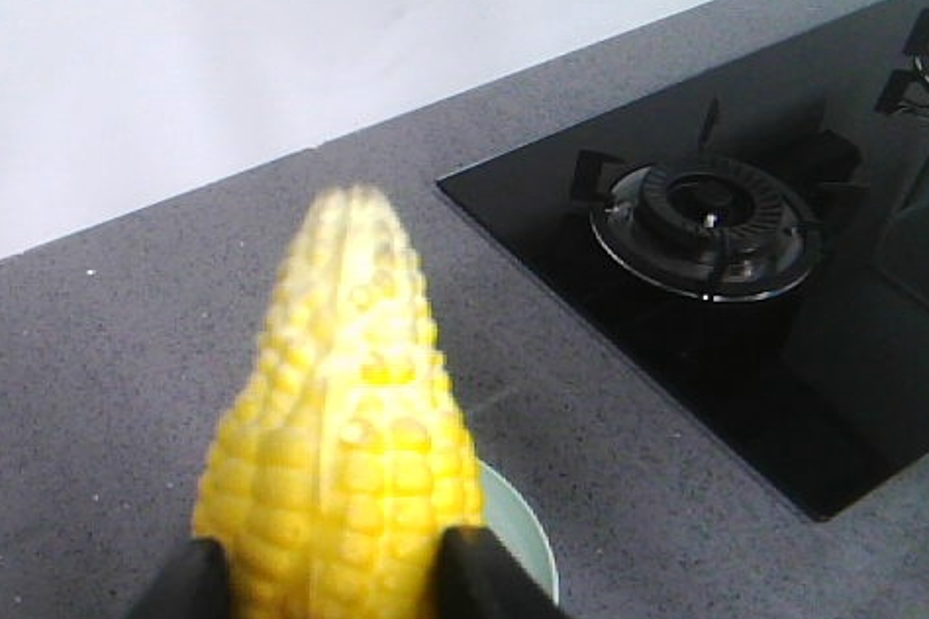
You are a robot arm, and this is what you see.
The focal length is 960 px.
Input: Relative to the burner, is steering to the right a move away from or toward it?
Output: toward
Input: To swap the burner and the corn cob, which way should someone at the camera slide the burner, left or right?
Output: left
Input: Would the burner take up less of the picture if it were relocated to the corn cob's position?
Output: no
